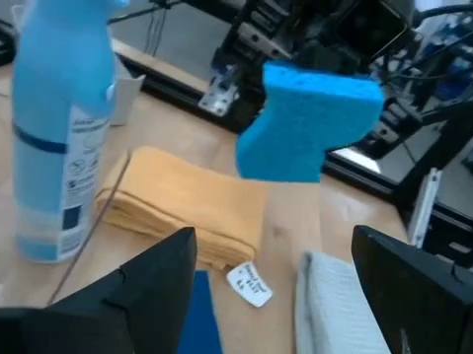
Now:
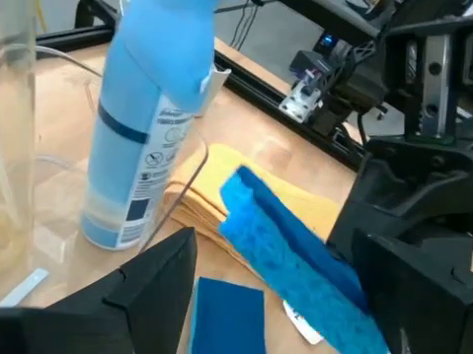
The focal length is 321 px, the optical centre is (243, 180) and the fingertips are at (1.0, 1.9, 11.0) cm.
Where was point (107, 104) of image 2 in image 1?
[20, 122]
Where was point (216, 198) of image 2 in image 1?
[150, 197]
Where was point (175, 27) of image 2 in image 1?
[72, 44]
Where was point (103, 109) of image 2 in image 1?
[17, 128]
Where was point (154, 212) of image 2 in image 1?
[89, 219]
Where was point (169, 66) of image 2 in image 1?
[74, 79]
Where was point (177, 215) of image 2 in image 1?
[113, 219]
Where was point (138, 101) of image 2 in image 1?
[51, 114]
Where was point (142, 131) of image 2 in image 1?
[60, 142]
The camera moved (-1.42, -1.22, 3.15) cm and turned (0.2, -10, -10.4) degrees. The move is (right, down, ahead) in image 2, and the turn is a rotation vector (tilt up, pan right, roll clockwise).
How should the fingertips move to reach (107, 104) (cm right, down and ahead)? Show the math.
Same point in image 1: (20, 122)
Lens distortion: small
Without the rotation = (20, 122) rotated by (-0.2, 10, 10.4) degrees = (107, 98)
Parallax in y = 98 - 104 = -6 px, too small to triangulate
Depth by eye ≈ 18.3 cm
Right of the camera = (x - centre x) * depth / focal length = (107 - 243) * 18.3 / 321 = -7.8 cm
Down from the camera = (y - centre y) * depth / focal length = (104 - 180) * 18.3 / 321 = -4.3 cm
From the fingertips = (right, down, depth) - fingertips = (-7.8, -4.3, 18.3) - (1.0, 1.9, 11.0) = (-8.8, -6.2, 7.3) cm
Between the fingers? no
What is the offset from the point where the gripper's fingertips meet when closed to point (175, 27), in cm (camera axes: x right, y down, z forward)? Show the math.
Same point in image 1: (72, 44)
Lens distortion: small, but the point shifts too little to triangulate reliably
Depth by eye ≈ 15.7 cm
Right of the camera = (x - centre x) * depth / focal length = (175 - 243) * 15.7 / 321 = -3.3 cm
Down from the camera = (y - centre y) * depth / focal length = (27 - 180) * 15.7 / 321 = -7.5 cm
From the fingertips = (right, down, depth) - fingertips = (-3.3, -7.5, 15.7) - (1.0, 1.9, 11.0) = (-4.3, -9.4, 4.7) cm
Between the fingers? no
